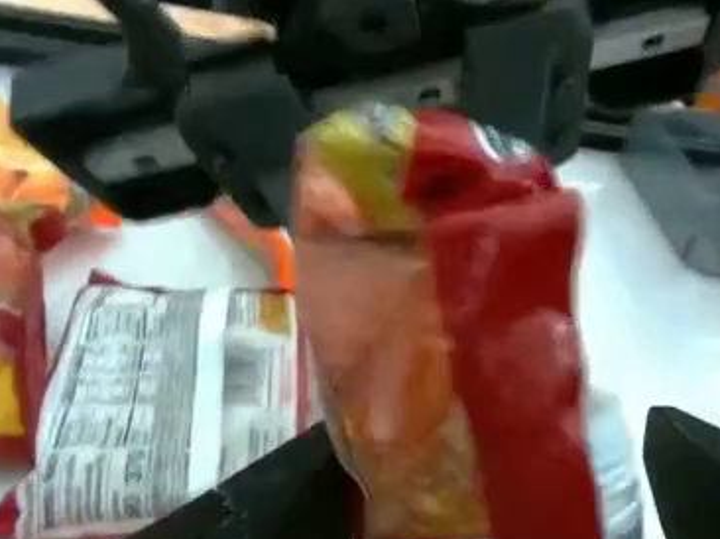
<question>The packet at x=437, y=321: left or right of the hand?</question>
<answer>left</answer>
